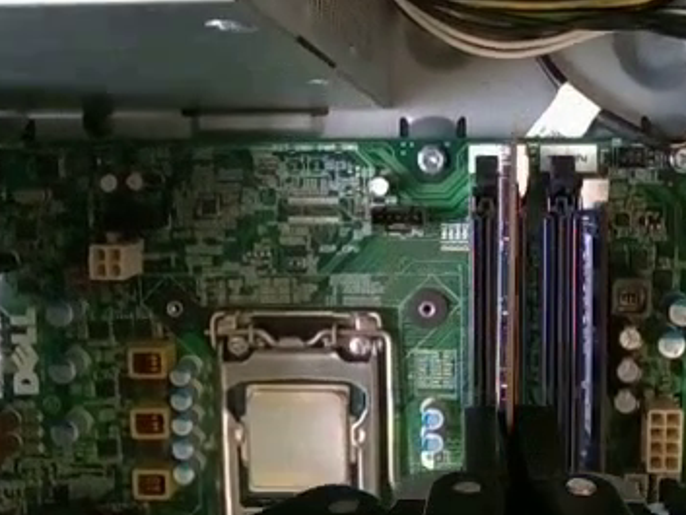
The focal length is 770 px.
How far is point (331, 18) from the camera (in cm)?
13.2
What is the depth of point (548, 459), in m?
0.14
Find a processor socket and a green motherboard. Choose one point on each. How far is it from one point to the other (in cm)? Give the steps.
Processor socket: at (304, 374), depth ≈ 22.4 cm
Green motherboard: at (80, 294), depth ≈ 22.7 cm
Gap in the image plane ≈ 7.1 cm
Depth gap = 22.7 − 22.4 = 0.3 cm
Straight-line distance = √(gap in the image plane² + depth gap²) = √(7.1² + 0.3²) = 7.1 cm
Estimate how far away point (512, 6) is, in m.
0.22
